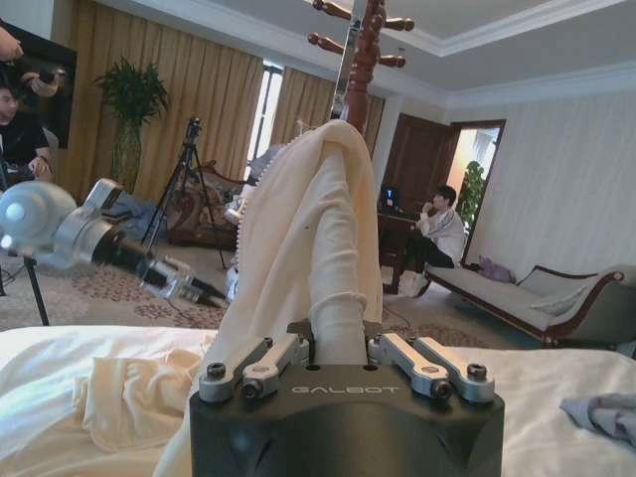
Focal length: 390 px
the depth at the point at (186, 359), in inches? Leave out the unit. 26.1
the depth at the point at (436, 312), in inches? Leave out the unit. 142.7
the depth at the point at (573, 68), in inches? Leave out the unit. 135.1
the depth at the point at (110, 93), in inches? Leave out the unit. 149.1
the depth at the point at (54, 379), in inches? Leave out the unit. 23.4
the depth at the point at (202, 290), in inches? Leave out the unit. 22.9
